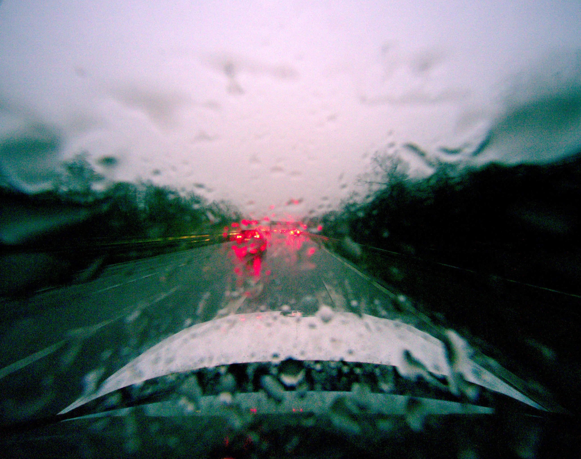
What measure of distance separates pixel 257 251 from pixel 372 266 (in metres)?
8.37

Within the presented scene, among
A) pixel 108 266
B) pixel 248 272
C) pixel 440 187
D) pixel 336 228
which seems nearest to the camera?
pixel 108 266

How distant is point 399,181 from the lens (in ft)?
63.8

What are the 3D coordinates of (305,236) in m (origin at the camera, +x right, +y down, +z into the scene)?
(3.32, 2.50, 63.90)

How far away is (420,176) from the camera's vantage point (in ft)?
54.6

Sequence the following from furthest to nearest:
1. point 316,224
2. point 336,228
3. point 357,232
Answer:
point 316,224 > point 336,228 > point 357,232

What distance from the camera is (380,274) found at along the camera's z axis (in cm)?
712

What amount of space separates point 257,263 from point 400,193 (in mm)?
13779

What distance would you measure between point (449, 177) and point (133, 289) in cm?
1876

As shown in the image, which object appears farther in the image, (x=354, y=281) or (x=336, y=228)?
(x=336, y=228)

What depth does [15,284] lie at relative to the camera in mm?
6500

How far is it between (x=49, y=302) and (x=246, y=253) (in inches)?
392

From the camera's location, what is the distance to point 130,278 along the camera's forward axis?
6.81 meters

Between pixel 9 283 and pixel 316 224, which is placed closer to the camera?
pixel 9 283

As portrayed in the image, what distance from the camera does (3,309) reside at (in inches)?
172

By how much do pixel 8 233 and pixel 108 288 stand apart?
3279cm

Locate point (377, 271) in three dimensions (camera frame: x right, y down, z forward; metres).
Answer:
(2.87, 1.50, 7.54)

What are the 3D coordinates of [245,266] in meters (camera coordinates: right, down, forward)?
(-3.32, 2.54, 14.62)

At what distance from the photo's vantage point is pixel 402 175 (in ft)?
62.7

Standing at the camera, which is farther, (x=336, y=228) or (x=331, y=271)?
(x=336, y=228)

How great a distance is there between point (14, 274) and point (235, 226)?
9181 mm

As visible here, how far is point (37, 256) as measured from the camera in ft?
28.2

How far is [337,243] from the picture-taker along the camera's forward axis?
2030 centimetres
